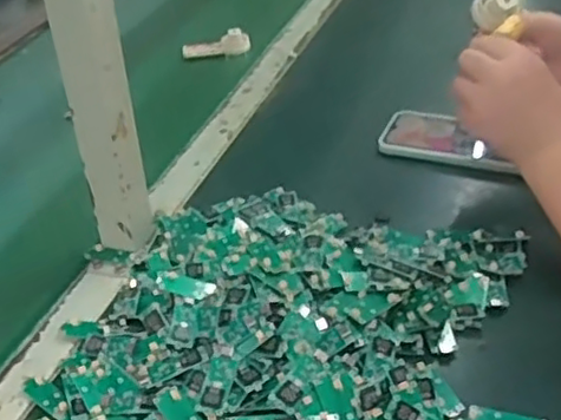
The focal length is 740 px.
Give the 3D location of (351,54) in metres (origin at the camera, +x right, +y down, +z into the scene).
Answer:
(0.093, -0.215, 1.092)

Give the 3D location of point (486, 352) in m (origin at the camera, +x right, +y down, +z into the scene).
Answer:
(0.151, 0.108, 0.572)

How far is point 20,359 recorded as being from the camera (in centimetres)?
56.6

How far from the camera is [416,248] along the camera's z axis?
0.640 meters

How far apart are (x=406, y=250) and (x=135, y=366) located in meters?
0.249

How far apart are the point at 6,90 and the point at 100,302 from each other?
491 mm

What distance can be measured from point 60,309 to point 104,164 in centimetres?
13.0

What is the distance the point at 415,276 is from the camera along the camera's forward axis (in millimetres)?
604

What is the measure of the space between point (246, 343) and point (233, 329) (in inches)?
0.87

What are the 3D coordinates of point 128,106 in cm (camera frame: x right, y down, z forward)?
(-12.8, -8.5, 61.3)

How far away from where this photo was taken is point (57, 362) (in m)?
0.552

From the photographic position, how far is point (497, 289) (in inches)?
24.17

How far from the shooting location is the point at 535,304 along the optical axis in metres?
0.601

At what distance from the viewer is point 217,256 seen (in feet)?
2.015

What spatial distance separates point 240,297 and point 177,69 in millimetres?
554

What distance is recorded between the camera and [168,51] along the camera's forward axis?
1.043 metres

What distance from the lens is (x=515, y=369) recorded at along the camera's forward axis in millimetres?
557

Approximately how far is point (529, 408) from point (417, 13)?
0.757 meters
